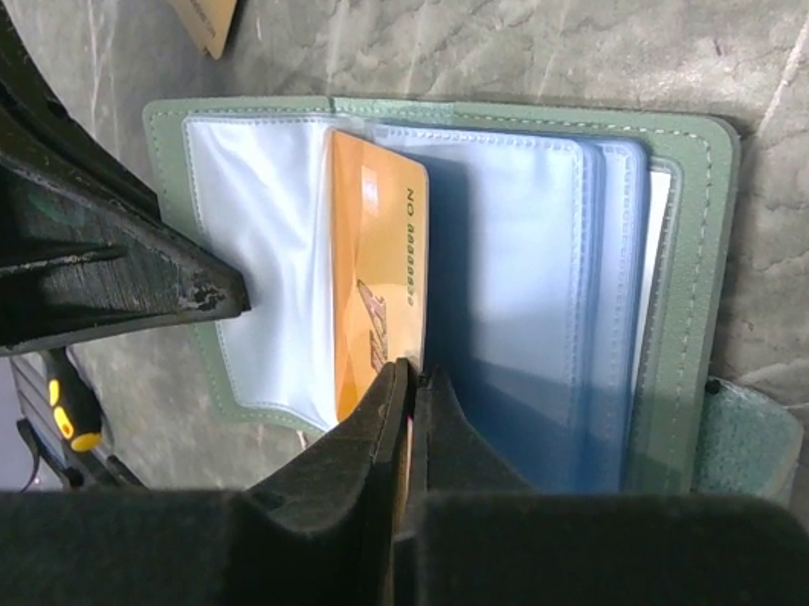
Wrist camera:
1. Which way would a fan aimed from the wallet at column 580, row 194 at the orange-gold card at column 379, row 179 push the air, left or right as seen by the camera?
Left.
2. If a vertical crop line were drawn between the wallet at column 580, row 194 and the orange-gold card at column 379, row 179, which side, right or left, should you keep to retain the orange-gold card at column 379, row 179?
Left.
